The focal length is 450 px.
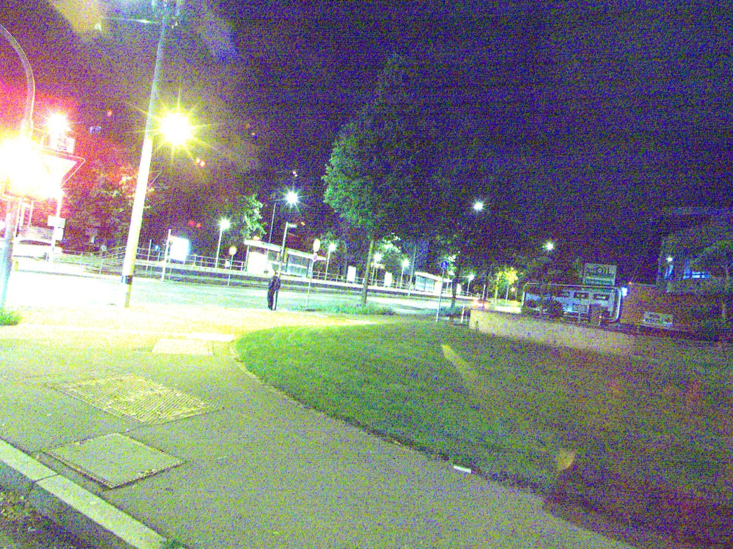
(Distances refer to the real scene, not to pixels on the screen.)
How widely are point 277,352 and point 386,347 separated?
1836mm

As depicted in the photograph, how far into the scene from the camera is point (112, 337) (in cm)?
800

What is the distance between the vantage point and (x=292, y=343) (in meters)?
8.45

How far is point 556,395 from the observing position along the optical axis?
5410 mm

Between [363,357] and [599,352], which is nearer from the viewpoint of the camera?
[363,357]

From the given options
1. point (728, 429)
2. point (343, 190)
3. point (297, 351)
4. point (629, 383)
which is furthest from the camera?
point (343, 190)

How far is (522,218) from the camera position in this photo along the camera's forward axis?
1762 inches

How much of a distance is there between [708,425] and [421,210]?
19668 millimetres

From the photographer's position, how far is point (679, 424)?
4.82 metres

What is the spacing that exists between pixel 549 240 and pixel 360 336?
2336 inches

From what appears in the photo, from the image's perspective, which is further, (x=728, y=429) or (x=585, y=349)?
(x=585, y=349)

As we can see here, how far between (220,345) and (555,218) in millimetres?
60822

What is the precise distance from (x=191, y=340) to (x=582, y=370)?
6.76 meters

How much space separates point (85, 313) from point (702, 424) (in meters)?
12.2

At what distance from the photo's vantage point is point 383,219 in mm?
23193

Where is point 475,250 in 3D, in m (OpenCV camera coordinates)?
(9.50, -2.05, 40.05)

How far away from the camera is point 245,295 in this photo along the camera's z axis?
27.6 m

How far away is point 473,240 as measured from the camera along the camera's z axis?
38.4 meters

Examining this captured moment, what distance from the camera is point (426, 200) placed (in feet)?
79.5

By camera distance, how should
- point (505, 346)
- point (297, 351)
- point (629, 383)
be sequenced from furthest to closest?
point (297, 351) > point (505, 346) > point (629, 383)

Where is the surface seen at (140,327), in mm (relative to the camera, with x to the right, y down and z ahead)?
(-4813, 1088, 9476)

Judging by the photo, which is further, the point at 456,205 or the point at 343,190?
the point at 456,205

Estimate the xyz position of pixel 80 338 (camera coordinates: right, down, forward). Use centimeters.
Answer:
(-486, 104, 754)
